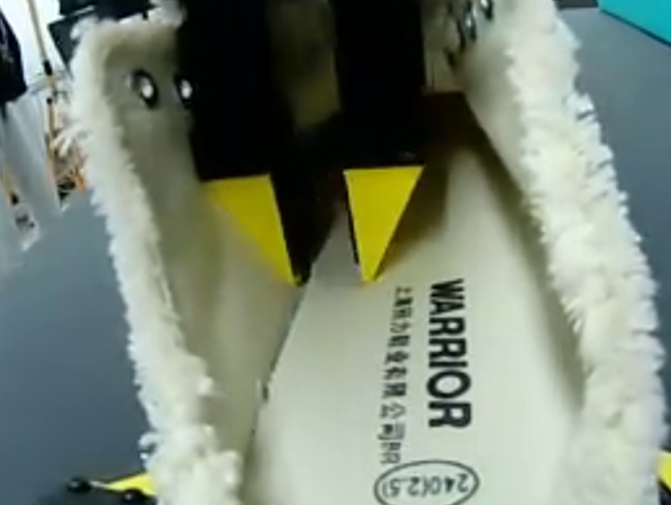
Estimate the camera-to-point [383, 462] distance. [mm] 86
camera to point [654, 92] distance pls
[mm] 298
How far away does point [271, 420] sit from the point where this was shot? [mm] 105
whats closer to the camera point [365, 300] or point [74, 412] point [365, 300]
